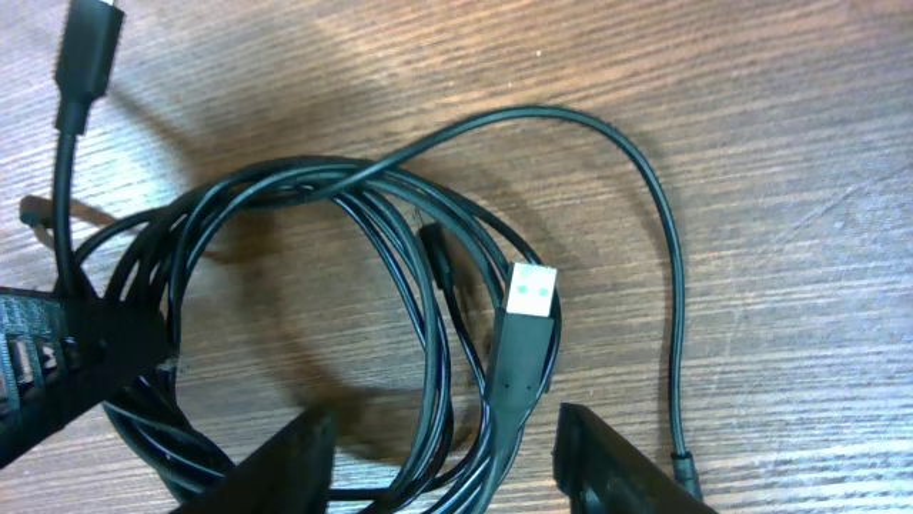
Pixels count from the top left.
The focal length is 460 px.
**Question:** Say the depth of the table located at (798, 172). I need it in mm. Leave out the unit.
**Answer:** 137

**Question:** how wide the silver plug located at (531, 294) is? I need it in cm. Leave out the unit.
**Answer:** 1.1

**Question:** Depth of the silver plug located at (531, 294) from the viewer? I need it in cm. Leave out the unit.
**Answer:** 11.8

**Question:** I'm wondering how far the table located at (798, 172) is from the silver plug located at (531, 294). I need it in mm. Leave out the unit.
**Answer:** 92

